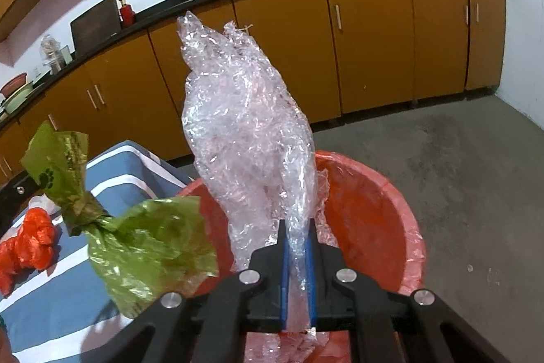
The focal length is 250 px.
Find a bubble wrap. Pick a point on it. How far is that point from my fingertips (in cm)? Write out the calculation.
Where the fingertips would meet: pixel (298, 235), depth ~ 12.9 cm
Bubble wrap: pixel (248, 135), depth ~ 10.9 cm
Ahead = object depth - fingertip depth = 10.9 - 12.9 = -2.0 cm
Right of the fingertips ~ -2.2 cm
Down from the fingertips ~ -4.9 cm
Distance = sqrt(ahead**2 + right**2 + down**2) = sqrt((-2.0)**2 + (-2.2)**2 + (-4.9)**2) = 5.7 cm
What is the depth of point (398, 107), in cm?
130.1
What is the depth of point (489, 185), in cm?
77.5
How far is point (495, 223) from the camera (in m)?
0.653
